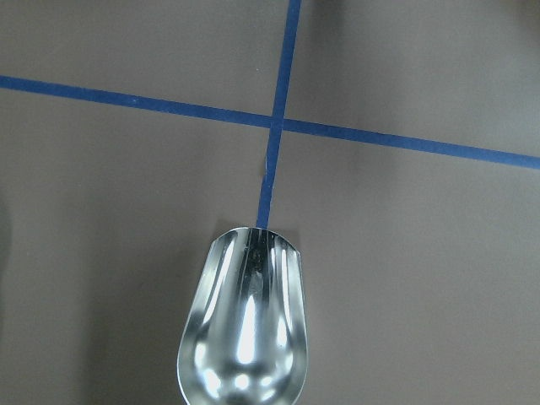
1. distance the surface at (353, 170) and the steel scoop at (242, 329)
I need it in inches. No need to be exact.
The distance of the surface at (353, 170) from the steel scoop at (242, 329) is about 6 inches.
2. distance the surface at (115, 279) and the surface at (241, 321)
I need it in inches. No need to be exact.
The distance of the surface at (115, 279) from the surface at (241, 321) is about 4 inches.
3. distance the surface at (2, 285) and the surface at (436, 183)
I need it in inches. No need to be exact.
The distance of the surface at (2, 285) from the surface at (436, 183) is about 15 inches.
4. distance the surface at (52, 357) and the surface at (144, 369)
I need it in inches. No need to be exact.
The distance of the surface at (52, 357) from the surface at (144, 369) is about 3 inches.
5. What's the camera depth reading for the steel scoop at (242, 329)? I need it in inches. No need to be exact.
The camera is separated from the steel scoop at (242, 329) by 12 inches.
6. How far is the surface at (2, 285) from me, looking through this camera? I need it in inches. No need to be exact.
From the lens, the surface at (2, 285) is about 13 inches away.
